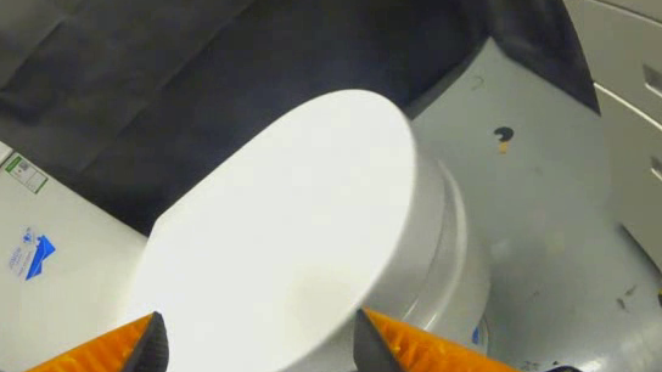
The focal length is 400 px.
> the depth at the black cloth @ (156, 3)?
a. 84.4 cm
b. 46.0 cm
a
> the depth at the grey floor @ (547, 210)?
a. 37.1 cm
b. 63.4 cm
b
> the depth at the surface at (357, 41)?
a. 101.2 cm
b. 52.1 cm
a
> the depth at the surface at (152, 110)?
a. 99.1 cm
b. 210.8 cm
a
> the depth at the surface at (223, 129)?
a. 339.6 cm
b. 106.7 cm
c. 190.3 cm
b
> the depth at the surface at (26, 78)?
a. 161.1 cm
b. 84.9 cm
b
